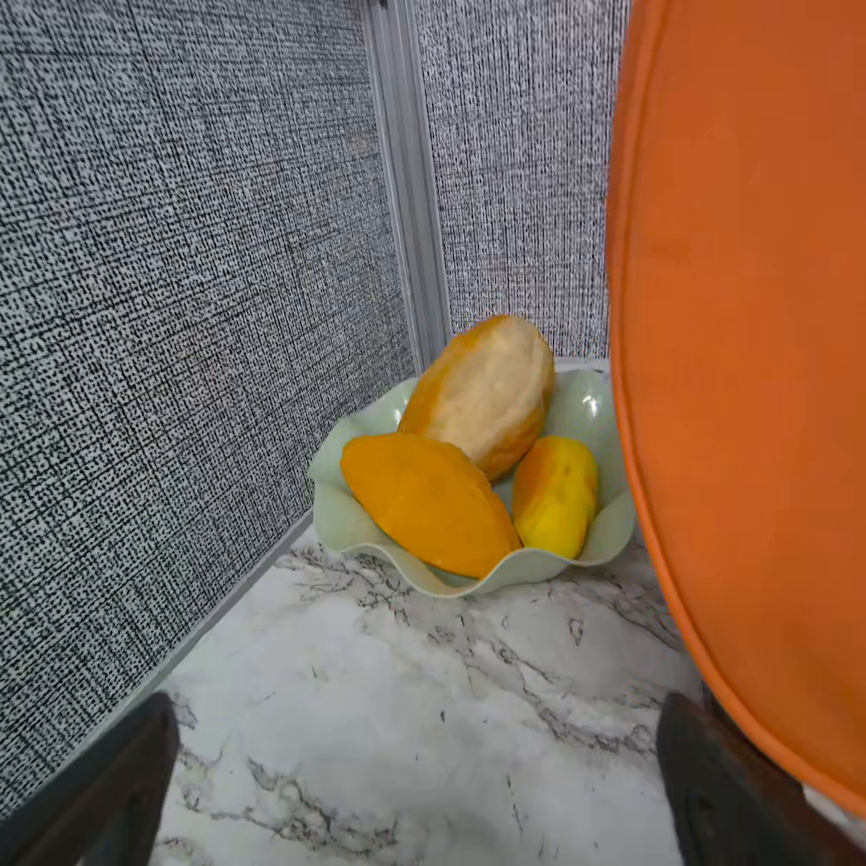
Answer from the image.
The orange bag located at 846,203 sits 5.0in from the gripper's fingertips.
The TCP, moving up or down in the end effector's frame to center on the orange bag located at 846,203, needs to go 3.3in up.
